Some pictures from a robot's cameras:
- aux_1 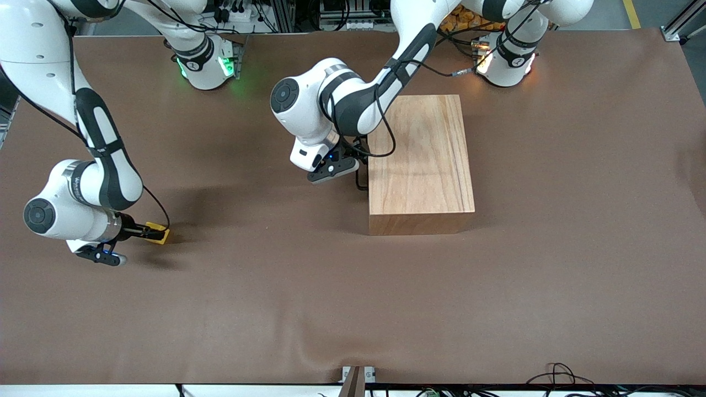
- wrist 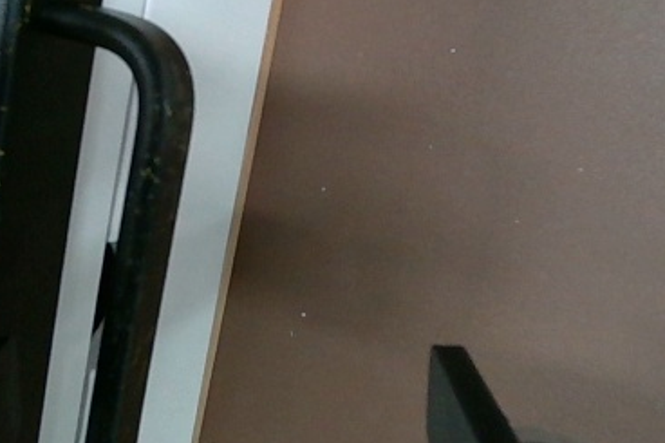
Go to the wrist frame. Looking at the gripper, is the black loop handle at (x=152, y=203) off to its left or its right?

left

